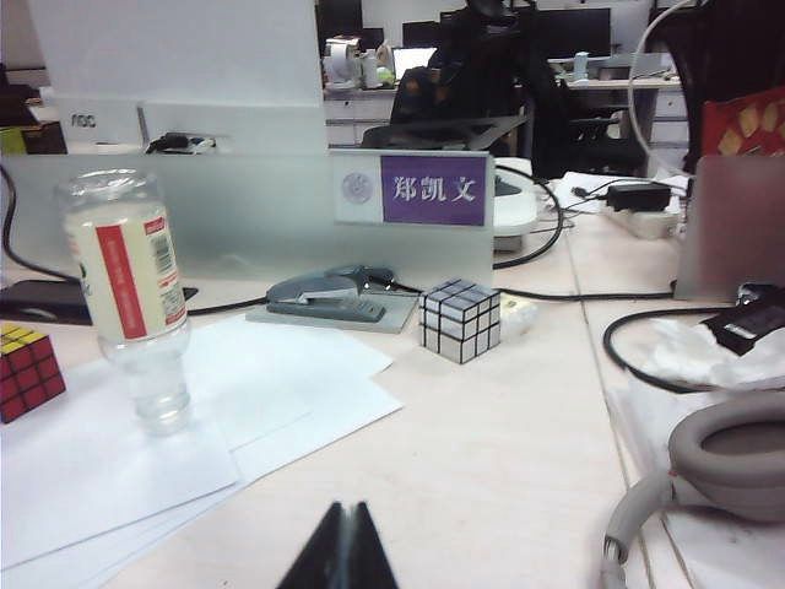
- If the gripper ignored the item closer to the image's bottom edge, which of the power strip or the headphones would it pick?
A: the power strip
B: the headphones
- A: the power strip
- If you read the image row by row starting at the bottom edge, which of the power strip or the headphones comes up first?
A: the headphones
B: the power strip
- A: the headphones
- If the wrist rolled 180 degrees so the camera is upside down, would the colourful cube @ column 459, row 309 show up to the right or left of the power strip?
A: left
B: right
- B: right
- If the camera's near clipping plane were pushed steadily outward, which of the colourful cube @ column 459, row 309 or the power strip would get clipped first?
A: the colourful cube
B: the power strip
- A: the colourful cube
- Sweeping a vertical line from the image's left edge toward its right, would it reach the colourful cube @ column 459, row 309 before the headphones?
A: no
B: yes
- B: yes
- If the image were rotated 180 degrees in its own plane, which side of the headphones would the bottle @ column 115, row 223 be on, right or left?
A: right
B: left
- A: right
